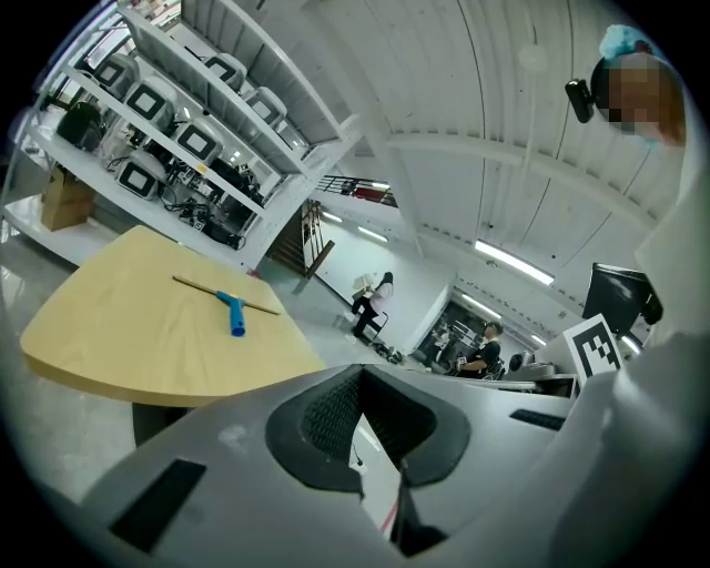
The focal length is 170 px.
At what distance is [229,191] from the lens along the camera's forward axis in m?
0.76

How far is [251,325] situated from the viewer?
38.8cm

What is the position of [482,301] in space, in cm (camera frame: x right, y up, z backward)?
(327.8, -44.9, -390.5)

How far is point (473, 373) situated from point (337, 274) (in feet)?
14.30

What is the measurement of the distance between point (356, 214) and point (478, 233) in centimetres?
363.2

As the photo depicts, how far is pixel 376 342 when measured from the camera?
3.61 meters

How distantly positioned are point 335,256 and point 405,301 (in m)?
2.66

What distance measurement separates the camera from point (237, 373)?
23.4 cm

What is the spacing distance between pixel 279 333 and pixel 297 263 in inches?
158.98

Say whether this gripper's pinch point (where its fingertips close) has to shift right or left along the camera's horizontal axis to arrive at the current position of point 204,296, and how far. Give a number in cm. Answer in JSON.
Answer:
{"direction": "left", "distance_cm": 40.6}

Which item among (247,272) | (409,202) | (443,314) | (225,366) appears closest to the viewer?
(225,366)

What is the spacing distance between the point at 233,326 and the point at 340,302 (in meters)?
4.32

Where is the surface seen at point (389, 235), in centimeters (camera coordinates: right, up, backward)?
(89.4, 145.3, -481.5)

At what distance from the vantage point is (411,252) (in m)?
4.46

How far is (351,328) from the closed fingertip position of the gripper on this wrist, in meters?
3.66

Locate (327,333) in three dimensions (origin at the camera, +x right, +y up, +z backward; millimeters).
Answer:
(-540, -827, -2732)

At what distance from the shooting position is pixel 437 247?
3.77m

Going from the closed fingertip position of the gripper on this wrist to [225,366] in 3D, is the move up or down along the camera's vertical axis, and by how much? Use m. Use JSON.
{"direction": "down", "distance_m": 0.089}

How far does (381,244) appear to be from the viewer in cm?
488.9

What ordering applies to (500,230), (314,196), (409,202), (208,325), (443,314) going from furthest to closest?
1. (314,196)
2. (443,314)
3. (409,202)
4. (500,230)
5. (208,325)

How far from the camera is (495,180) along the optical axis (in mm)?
1412

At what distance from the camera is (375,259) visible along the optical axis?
481.7cm

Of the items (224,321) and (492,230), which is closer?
(224,321)

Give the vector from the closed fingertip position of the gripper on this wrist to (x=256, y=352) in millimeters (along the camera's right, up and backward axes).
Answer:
(-233, -95, -208)

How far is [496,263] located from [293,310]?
3.32 metres

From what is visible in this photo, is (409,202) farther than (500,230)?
Yes

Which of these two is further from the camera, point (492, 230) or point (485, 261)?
point (485, 261)
